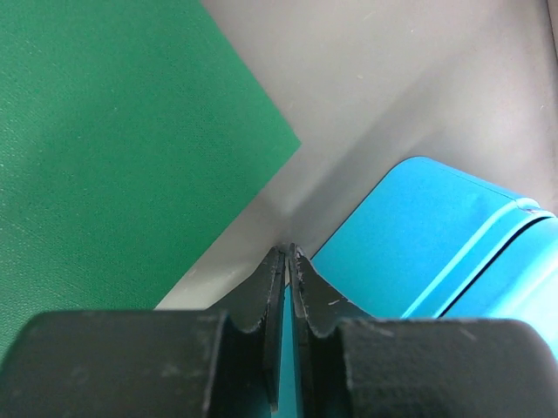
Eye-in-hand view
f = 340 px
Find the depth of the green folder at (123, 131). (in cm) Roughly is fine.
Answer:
9 cm
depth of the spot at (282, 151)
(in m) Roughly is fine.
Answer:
0.12 m
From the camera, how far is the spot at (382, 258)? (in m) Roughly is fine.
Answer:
0.13 m
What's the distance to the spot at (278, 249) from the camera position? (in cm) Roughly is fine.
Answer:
15 cm
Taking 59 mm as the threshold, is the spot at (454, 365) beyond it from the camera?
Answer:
no
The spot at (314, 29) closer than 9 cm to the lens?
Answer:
no
